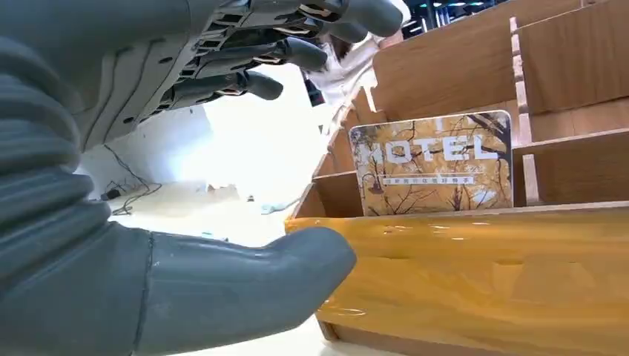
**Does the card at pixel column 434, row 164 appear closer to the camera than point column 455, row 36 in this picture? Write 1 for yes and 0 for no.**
1

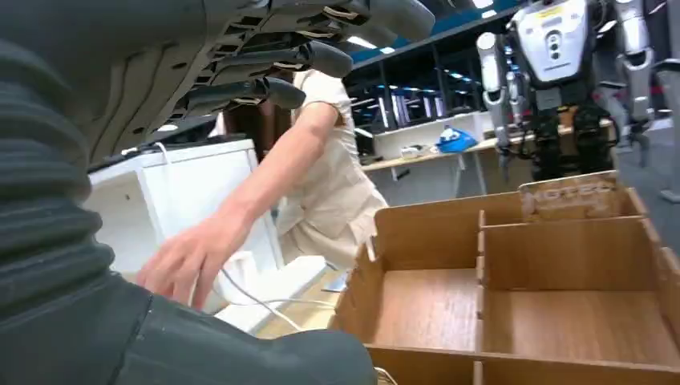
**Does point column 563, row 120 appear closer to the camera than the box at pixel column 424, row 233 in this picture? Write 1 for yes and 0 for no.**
0

